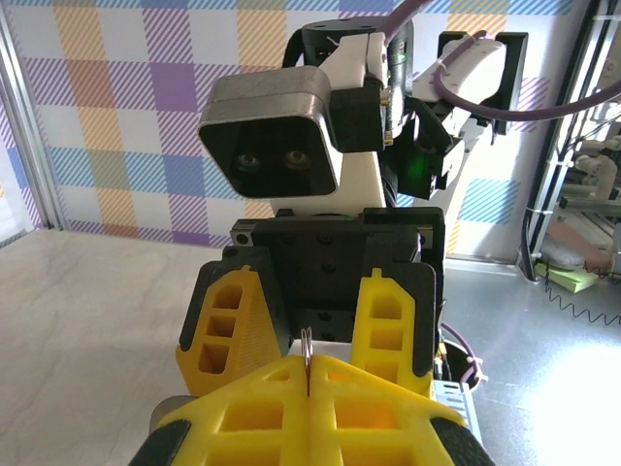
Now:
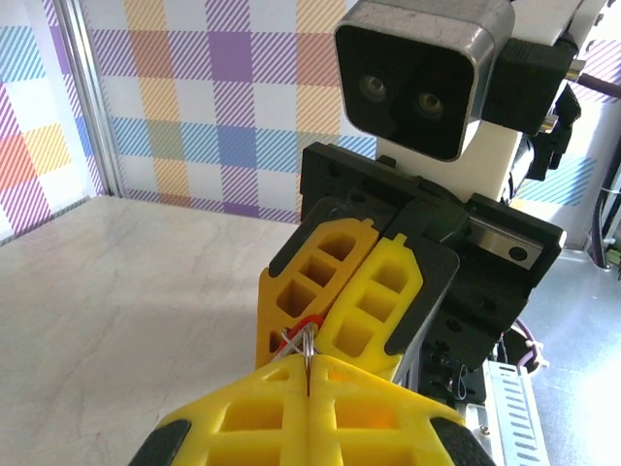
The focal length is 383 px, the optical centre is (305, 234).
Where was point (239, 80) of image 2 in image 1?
[184, 110]
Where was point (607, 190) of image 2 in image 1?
[531, 210]
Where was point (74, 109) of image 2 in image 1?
[6, 139]
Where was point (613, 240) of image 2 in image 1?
[540, 254]
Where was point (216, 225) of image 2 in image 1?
[165, 257]
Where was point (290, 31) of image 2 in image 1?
[233, 64]
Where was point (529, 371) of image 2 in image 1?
[470, 387]
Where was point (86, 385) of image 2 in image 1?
[22, 445]
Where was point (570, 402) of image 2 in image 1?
[507, 414]
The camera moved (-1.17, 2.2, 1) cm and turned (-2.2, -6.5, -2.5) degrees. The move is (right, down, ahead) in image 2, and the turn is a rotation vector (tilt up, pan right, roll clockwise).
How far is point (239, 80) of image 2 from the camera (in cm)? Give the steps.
In image 1: (184, 110)
Lens distortion: small
Without the rotation = (184, 110) rotated by (2.2, 6.5, 2.5) degrees = (235, 93)
Parallax in y = 93 - 80 = 13 px
Pixels from centre = 93 - 234 = -141 px
Depth = (focal length · move down - pixels from centre · move ahead) / parallax = (383 · 2.2 - (-141) · 1) / 13 = (842.6 - (-141)) / 13 = 983.6 / 13 = 75.7 cm
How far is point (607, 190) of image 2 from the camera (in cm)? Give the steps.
In image 1: (531, 210)
Lens distortion: small
Without the rotation = (531, 210) rotated by (2.2, 6.5, 2.5) degrees = (596, 204)
Parallax in y = 204 - 190 = 14 px
Pixels from centre = 204 - 234 = -30 px
Depth = (focal length · move down - pixels from centre · move ahead) / parallax = (383 · 2.2 - (-30) · 1) / 14 = (842.6 - (-30)) / 14 = 872.6 / 14 = 62.3 cm
